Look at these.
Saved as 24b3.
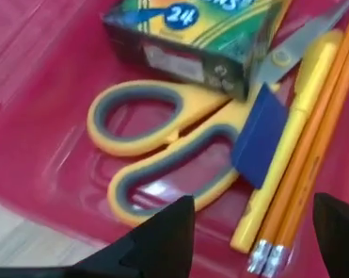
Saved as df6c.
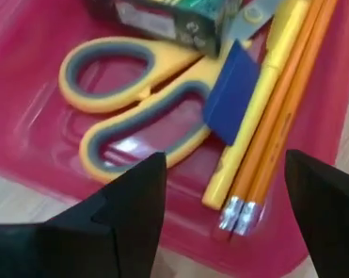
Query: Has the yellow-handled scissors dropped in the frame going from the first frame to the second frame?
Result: no
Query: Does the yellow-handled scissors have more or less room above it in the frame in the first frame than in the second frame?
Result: more
